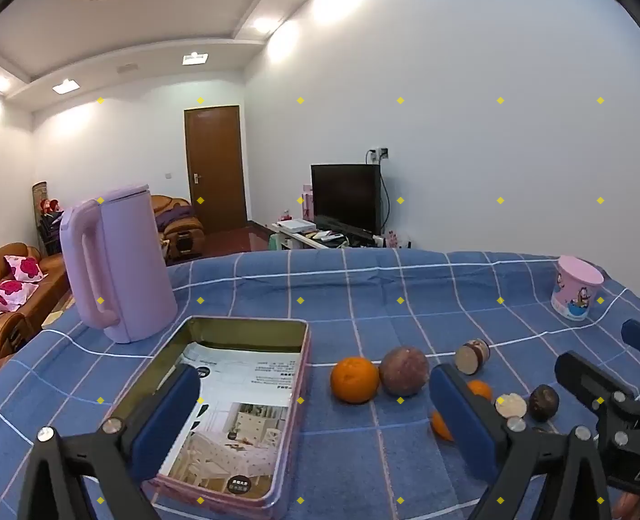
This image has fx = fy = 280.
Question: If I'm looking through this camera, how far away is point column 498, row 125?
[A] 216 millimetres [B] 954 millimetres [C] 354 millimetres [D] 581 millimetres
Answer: [B] 954 millimetres

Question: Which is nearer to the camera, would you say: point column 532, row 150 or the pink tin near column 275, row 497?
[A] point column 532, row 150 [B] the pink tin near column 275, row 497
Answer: [B] the pink tin near column 275, row 497

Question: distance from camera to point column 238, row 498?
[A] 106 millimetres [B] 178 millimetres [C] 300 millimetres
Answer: [A] 106 millimetres

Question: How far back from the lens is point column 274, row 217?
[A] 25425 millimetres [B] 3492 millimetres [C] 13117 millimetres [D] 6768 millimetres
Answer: [B] 3492 millimetres

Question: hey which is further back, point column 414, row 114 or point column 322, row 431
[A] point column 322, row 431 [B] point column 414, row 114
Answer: [B] point column 414, row 114

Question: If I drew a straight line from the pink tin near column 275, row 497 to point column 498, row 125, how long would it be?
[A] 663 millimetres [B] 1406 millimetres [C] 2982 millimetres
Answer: [B] 1406 millimetres

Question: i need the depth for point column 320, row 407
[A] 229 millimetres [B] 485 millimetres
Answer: [A] 229 millimetres

